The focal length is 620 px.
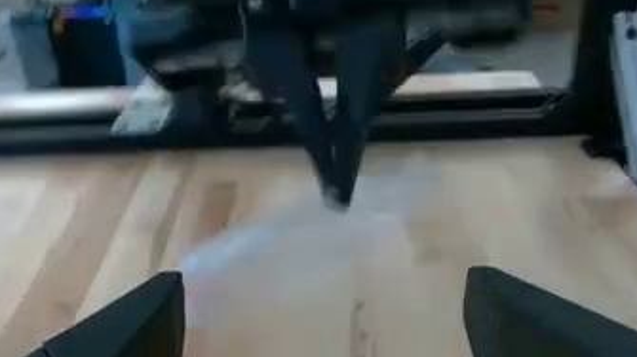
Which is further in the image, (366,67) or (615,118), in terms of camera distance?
(615,118)

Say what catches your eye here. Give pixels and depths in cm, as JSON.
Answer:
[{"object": "bag", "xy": [269, 245], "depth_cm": 45.5}]

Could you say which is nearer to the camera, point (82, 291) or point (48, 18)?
point (82, 291)

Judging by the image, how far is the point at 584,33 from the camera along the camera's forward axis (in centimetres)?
55.0

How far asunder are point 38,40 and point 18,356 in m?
2.222

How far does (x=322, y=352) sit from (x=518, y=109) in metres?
0.368

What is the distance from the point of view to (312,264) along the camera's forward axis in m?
0.435

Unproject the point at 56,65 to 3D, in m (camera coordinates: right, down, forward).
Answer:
(-1.017, -0.438, 2.310)

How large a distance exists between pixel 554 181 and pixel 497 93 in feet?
0.444

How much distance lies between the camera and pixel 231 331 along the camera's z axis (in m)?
0.373

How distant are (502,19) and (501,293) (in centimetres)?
20.1

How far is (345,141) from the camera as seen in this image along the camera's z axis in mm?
274

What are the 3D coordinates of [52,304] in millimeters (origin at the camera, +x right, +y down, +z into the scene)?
(-178, 85, 397)

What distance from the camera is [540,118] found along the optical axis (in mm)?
588

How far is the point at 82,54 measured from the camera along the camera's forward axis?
2.226 meters

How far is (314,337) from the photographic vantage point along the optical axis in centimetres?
37.0

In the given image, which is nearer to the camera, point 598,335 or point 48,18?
point 598,335

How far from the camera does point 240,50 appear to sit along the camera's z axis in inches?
11.03
